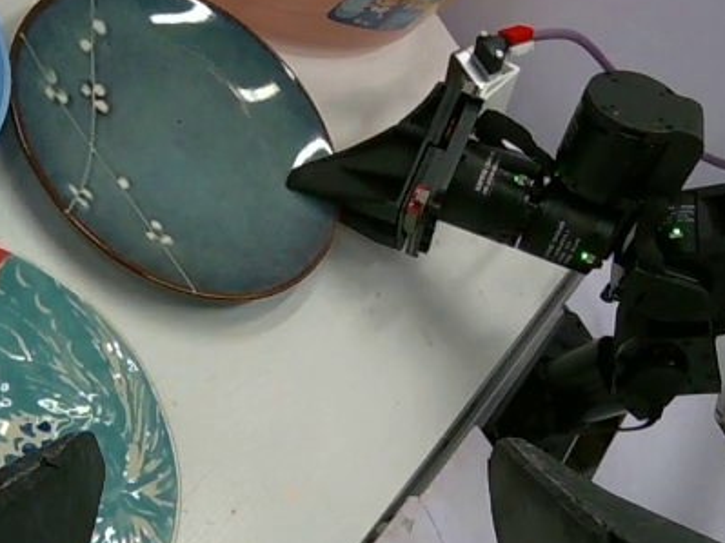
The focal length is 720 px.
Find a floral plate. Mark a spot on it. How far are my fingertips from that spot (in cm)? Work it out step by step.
Where the fingertips would meet: pixel (291, 452), depth ≈ 14.9 cm
Floral plate: pixel (162, 124), depth ≈ 43.4 cm
Forward = object depth - fingertip depth = 43.4 - 14.9 = 28.5 cm
Right of the fingertips ≈ -8.9 cm
Down from the fingertips ≈ -16.8 cm
Straight-line distance = √(forward² + right² + down²) = √(28.5² + (-8.9)² + (-16.8)²) = 34.3 cm
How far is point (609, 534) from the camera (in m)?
0.090
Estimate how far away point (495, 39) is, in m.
0.476
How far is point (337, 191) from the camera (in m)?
0.458
